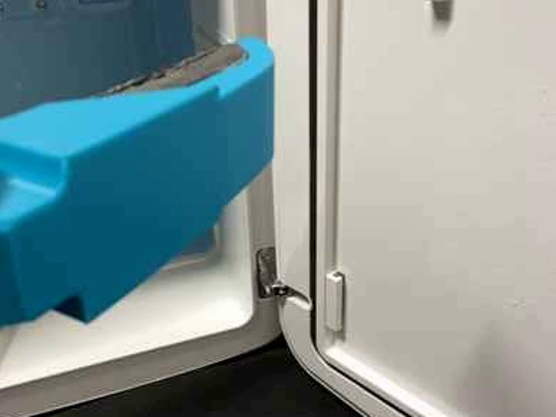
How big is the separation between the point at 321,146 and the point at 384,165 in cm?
3.3

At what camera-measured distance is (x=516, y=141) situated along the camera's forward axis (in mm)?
226

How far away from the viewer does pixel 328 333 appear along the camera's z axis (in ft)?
1.116

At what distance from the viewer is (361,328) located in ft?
1.066

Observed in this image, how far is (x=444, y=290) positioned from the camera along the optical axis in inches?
10.86

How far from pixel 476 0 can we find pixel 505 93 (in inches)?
1.32

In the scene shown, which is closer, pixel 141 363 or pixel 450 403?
pixel 450 403

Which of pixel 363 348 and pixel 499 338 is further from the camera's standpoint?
pixel 363 348

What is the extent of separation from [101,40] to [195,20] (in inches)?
6.29

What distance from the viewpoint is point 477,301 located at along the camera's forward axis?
265 millimetres

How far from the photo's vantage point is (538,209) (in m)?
0.230

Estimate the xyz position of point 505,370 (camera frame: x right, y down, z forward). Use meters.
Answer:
(0.094, 0.067, 0.269)

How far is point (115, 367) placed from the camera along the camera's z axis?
0.361 m

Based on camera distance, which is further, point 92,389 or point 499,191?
point 92,389

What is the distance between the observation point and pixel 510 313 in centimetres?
25.5

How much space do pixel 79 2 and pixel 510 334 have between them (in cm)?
37.4

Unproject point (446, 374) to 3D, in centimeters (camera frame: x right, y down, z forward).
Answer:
(7.6, 7.6, 29.4)

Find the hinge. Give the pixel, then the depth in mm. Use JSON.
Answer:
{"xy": [272, 285], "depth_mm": 353}
